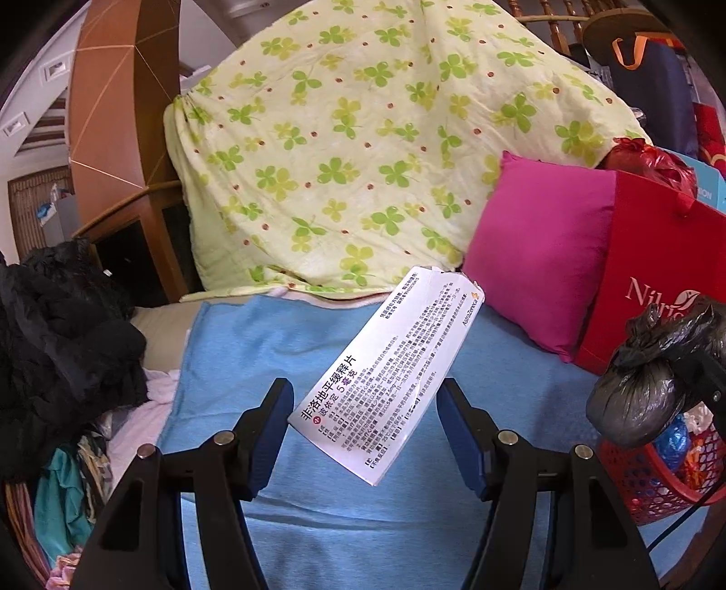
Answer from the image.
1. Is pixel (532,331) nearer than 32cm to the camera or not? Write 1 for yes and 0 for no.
0
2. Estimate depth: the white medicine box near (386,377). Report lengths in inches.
The white medicine box near (386,377) has a depth from the camera of 4.3in.
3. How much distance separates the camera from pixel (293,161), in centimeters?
Looking through the camera, pixel (293,161) is about 77.0cm away.
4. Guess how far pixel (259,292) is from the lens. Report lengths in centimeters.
From the viewpoint of this photo, pixel (259,292) is 64.4cm away.
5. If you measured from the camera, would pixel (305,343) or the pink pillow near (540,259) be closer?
Comparing pixel (305,343) and the pink pillow near (540,259), the smaller distance from the camera belongs to the pink pillow near (540,259).
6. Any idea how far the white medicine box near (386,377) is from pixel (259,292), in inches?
The segment joining the white medicine box near (386,377) and pixel (259,292) has a length of 23.6in.
